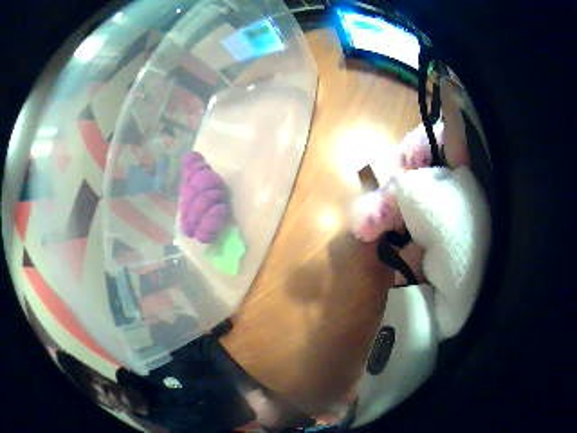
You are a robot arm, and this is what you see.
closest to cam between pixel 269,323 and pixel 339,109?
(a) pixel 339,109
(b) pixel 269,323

(a)

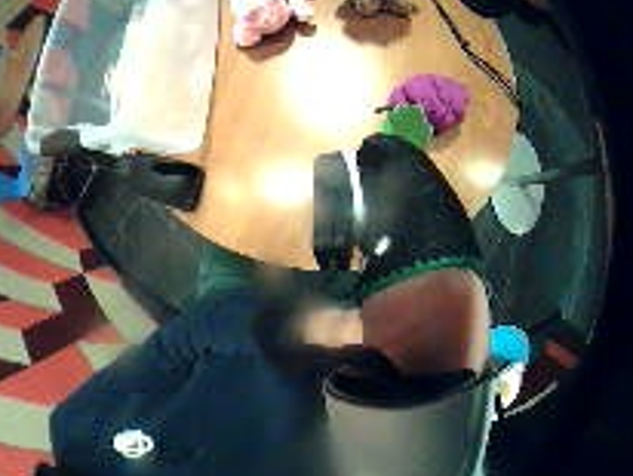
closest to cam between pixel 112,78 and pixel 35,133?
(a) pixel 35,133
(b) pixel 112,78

(a)

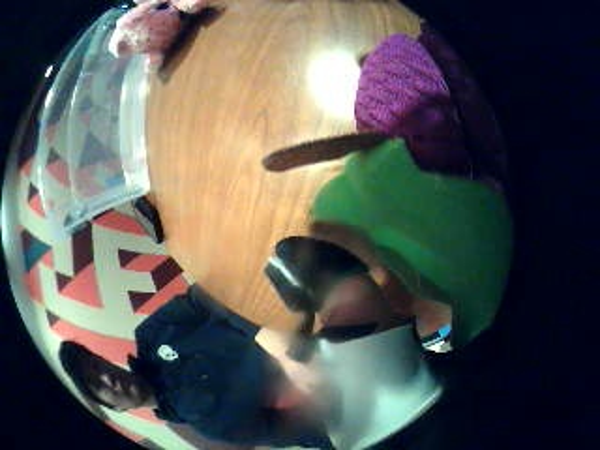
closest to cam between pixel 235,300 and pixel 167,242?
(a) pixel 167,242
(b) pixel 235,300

(b)

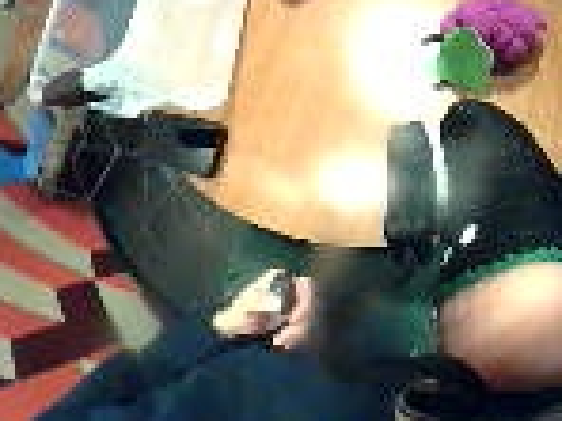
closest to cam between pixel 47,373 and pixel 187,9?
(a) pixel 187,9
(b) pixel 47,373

(a)

